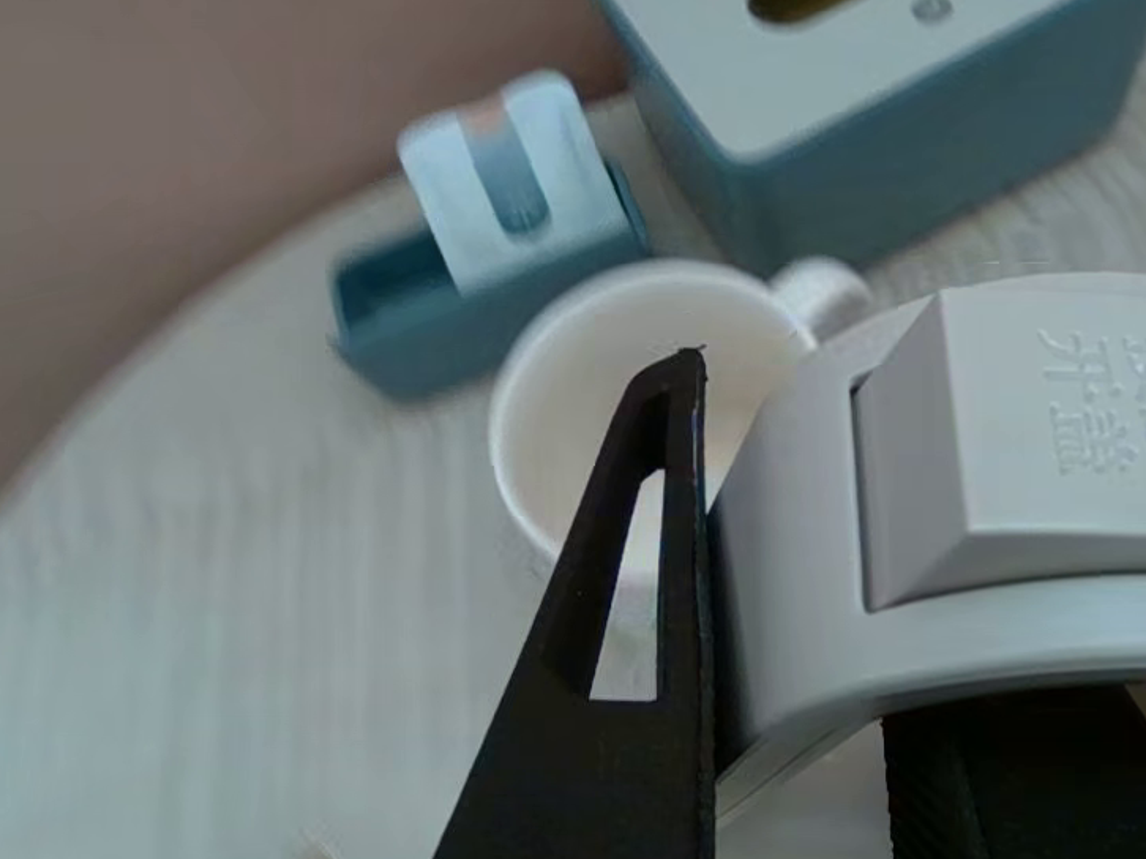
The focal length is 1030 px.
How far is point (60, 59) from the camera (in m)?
0.39
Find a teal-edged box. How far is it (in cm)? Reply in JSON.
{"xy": [425, 335], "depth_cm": 38.4}
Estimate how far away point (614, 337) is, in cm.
32.1
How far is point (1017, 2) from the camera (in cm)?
35.2
